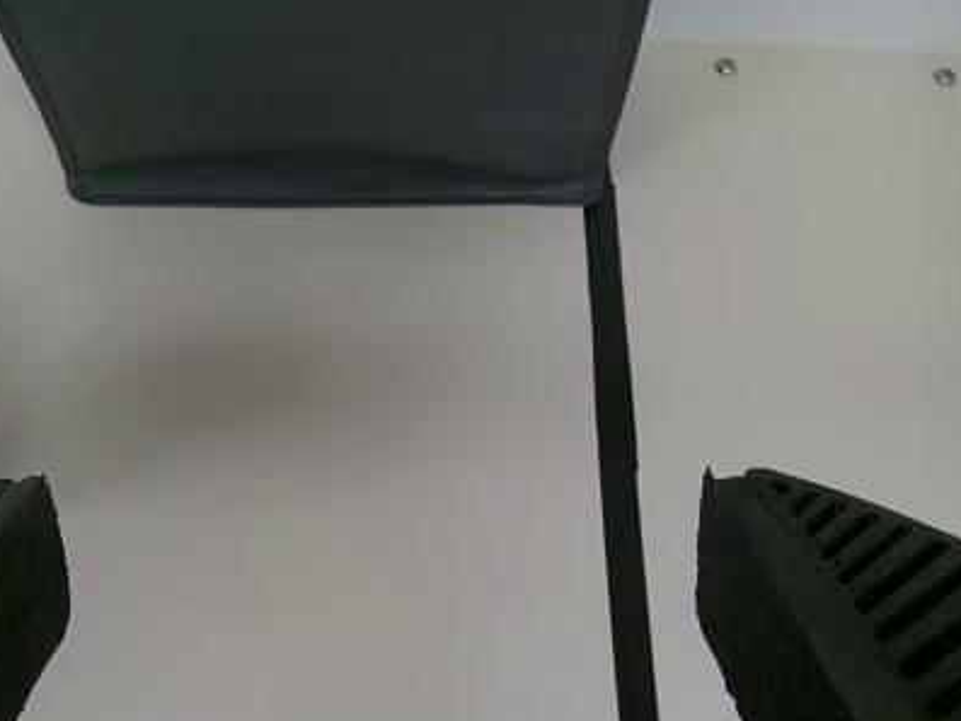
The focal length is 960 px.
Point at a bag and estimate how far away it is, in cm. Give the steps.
Location: (236, 30)
Opposite edges: (3, 32), (640, 32)
Size in the image = 640 − 3 = 637 px
True size ≈ 28.8 cm
Distance from the camera = focal length × true size ÷ size in the image = 960 × 28.8 ÷ 637 = 43.4 cm
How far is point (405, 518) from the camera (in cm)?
45.4
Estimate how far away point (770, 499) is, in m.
0.106
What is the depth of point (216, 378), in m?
0.482
